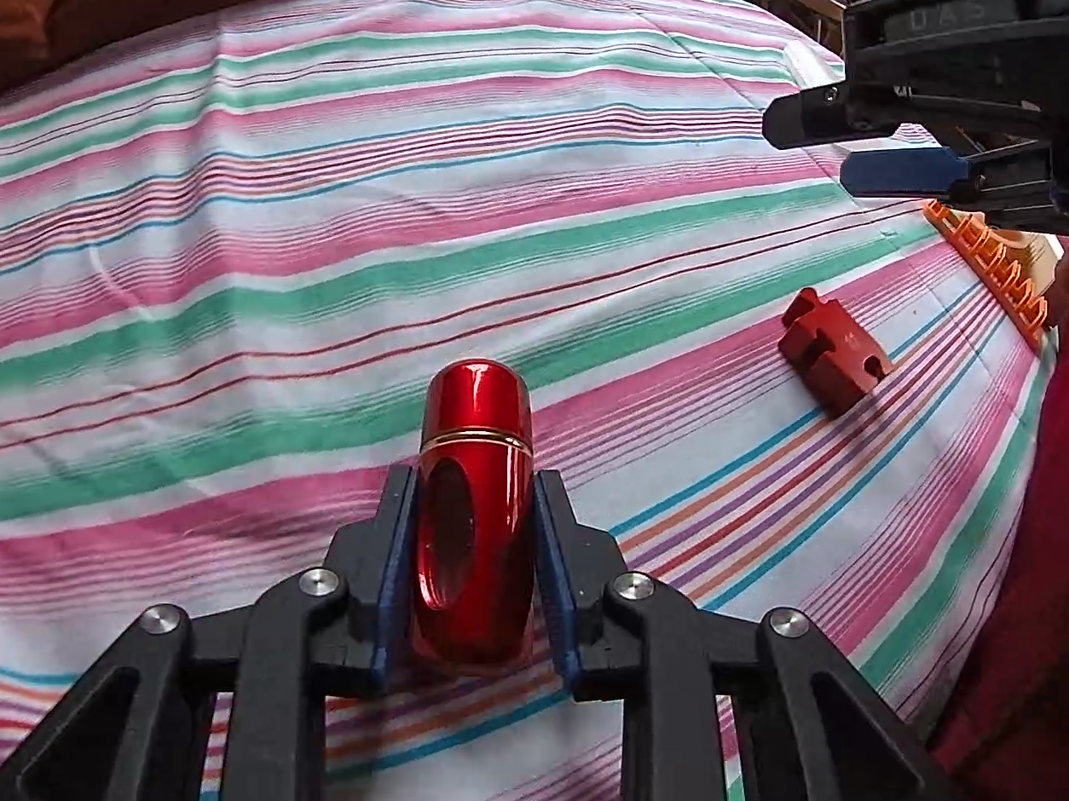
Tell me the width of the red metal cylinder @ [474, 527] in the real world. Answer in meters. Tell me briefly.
Roughly 0.023 meters.

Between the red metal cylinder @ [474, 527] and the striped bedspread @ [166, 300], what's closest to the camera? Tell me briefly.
Closer: the red metal cylinder

